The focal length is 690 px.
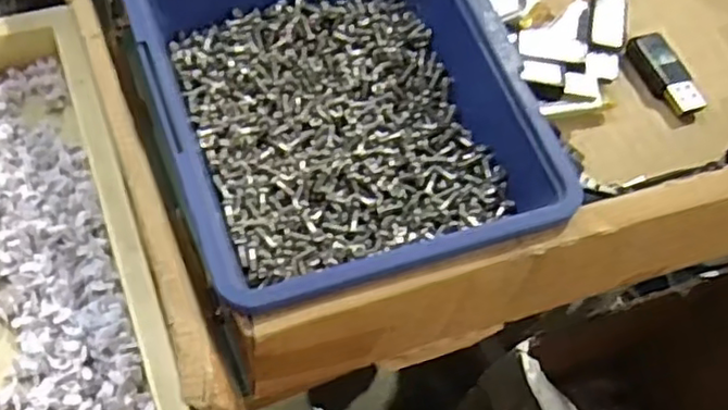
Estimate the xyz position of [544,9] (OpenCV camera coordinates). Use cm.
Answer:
(8.2, -8.9, 35.0)

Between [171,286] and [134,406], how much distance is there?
0.164 feet

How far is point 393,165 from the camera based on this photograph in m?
0.26

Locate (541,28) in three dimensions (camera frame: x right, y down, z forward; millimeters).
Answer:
(80, -79, 348)

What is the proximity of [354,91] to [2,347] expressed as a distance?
16.1 centimetres

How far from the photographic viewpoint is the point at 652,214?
0.24 metres

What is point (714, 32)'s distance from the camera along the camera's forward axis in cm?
37.3

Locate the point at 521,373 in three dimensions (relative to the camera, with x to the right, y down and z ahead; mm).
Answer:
(148, 165, 666)

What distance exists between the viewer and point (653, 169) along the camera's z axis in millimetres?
325

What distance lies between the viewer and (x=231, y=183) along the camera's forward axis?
23.9 centimetres

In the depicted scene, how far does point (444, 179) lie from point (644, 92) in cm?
13.3

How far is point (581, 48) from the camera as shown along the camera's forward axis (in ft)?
1.09

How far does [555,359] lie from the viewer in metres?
0.90

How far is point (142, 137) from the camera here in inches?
9.07

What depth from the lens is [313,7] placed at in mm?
282
